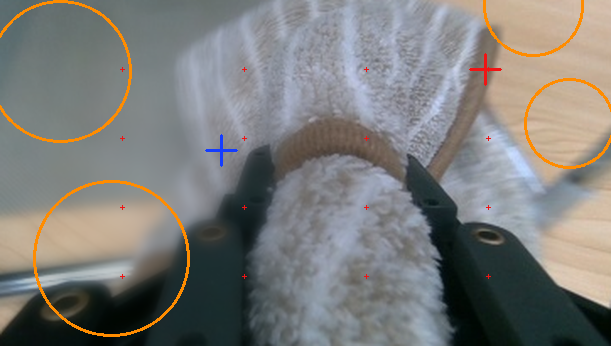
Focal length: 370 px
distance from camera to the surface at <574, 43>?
22.7 centimetres

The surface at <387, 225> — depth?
6.9 centimetres

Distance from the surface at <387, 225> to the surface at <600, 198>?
14.7 centimetres

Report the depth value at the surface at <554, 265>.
14.2 centimetres

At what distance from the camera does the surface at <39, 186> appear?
14.0 centimetres

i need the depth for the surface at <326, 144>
8.3 centimetres

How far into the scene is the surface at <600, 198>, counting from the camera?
16.2 centimetres

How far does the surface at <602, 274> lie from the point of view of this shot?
14.2 centimetres

